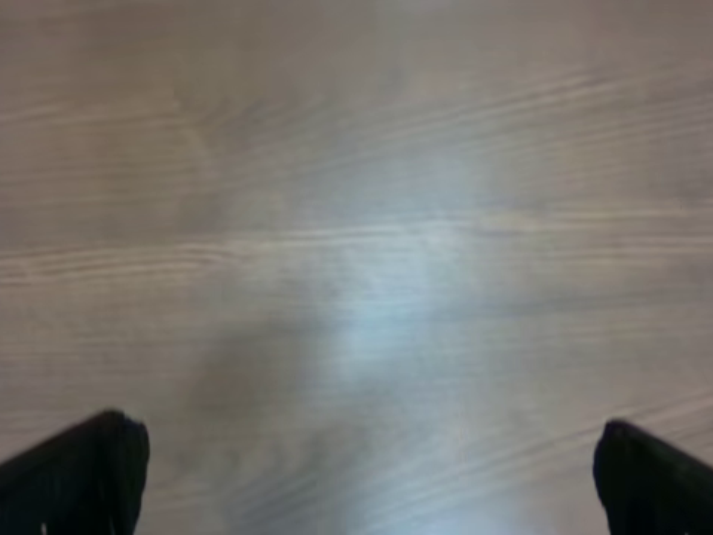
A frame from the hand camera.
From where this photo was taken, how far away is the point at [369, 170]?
Around 15.4 in

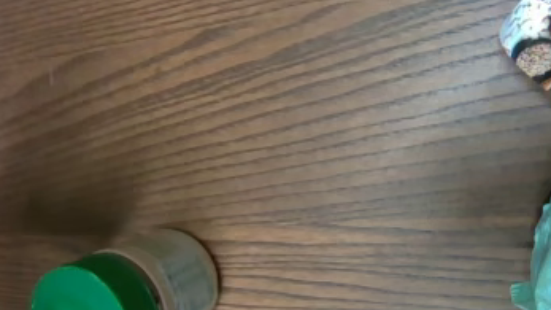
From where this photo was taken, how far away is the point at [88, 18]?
Around 13.9 in

